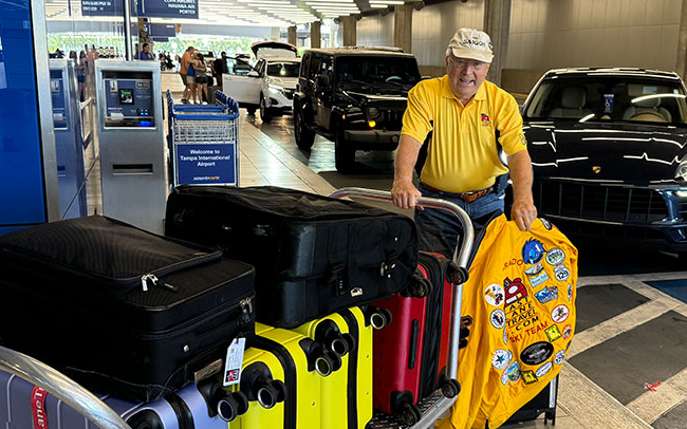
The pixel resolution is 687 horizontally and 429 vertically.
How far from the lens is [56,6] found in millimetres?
4671

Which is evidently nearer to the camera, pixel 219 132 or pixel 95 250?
pixel 95 250

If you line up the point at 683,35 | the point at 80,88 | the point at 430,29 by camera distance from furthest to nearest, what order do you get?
1. the point at 430,29
2. the point at 683,35
3. the point at 80,88

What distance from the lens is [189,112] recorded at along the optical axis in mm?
7738

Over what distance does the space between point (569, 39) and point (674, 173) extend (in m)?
29.3

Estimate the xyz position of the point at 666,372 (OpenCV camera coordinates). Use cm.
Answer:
(193, 95, 438)

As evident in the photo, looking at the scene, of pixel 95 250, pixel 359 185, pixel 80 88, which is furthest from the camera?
pixel 359 185

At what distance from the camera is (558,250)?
341 centimetres

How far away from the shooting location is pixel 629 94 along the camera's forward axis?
24.5 feet

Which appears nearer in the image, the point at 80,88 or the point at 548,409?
the point at 548,409

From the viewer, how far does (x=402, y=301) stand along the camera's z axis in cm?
284

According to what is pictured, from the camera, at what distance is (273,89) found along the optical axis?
2024 cm

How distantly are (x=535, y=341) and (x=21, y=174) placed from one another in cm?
278

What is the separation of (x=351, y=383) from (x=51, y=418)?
3.35 feet

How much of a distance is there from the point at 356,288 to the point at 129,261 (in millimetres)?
791

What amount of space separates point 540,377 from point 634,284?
3.09m

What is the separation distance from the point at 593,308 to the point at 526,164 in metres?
2.51

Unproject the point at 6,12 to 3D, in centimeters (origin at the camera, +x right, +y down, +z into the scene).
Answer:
(-170, -102, 388)

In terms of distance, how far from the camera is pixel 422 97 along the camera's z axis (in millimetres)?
3670

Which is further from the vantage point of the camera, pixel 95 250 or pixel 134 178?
pixel 134 178

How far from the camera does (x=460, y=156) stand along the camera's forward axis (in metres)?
3.72

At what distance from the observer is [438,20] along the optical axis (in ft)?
144

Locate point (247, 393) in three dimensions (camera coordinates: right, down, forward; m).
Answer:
(-0.26, 0.49, 2.04)
